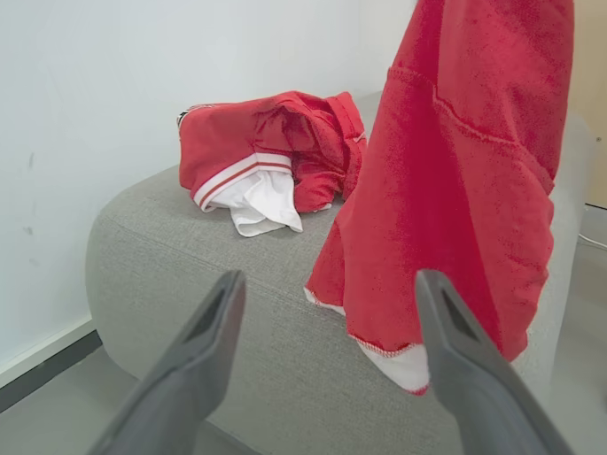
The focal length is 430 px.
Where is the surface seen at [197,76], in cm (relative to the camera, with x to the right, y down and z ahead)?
(-18.6, -26.7, 79.2)

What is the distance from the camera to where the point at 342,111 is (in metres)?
0.487

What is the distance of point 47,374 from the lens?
67.1 centimetres

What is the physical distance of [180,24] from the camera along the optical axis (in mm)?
732

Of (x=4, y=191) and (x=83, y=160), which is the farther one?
(x=83, y=160)

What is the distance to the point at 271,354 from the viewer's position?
0.414 metres

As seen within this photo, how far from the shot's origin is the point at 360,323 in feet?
1.005

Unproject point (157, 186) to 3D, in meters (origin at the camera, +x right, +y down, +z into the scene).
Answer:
(-0.183, -0.051, 0.557)

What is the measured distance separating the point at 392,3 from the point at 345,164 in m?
1.100

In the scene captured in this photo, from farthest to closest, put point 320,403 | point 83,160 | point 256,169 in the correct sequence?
point 83,160 → point 256,169 → point 320,403

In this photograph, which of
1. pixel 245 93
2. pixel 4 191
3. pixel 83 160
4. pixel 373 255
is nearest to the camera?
pixel 373 255

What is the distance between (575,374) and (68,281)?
0.912m

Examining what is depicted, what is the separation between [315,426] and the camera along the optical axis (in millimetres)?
405

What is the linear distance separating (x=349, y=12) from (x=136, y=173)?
2.443 ft

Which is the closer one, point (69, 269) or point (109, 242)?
point (109, 242)

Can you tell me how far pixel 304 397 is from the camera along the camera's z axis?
0.404 m

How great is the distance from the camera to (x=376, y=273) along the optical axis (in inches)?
11.33

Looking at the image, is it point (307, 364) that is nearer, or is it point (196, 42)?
point (307, 364)

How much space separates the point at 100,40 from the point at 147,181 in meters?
0.224

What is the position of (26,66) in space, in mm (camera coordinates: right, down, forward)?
(-344, -200, 559)

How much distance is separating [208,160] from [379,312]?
0.857 feet

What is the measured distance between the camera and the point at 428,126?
0.827 ft
